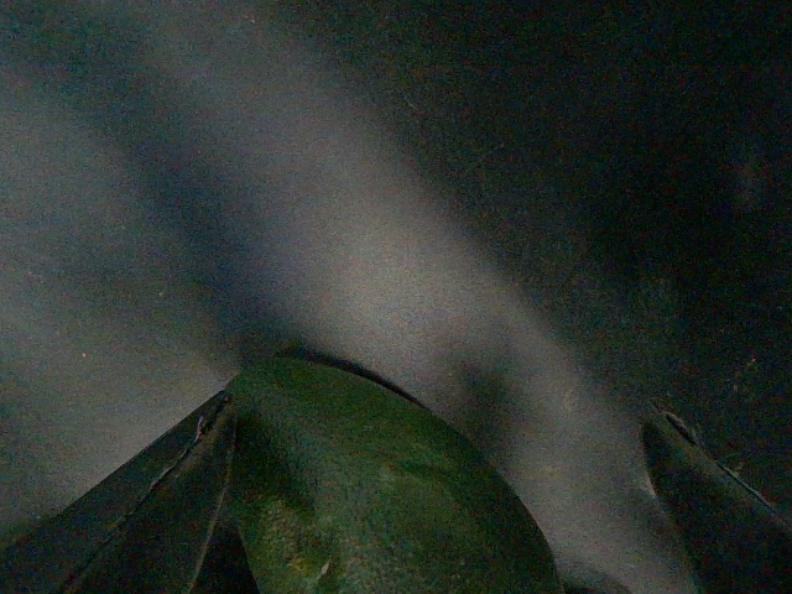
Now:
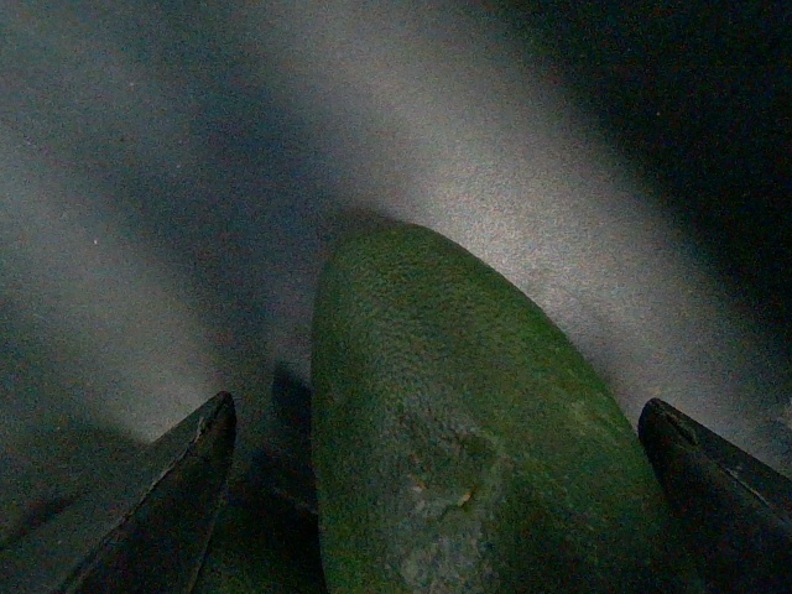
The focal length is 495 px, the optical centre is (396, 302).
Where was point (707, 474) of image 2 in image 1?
on the gripper
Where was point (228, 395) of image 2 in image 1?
on the gripper
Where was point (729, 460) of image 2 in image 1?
on the gripper
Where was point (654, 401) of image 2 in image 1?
on the gripper
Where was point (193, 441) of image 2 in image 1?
on the gripper
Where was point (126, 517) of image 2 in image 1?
on the gripper
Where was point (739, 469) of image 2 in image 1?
on the gripper
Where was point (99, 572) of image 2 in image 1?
on the gripper
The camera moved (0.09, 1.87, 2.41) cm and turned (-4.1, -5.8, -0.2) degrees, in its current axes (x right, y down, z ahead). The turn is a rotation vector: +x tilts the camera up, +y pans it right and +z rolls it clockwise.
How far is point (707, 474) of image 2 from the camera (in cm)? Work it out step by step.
Match in image 1: it moves with the camera, so can't triangulate
Estimated depth ~ 7.8 cm
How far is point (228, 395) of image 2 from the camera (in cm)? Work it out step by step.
Match in image 1: it moves with the camera, so can't triangulate
Estimated depth ~ 9.7 cm
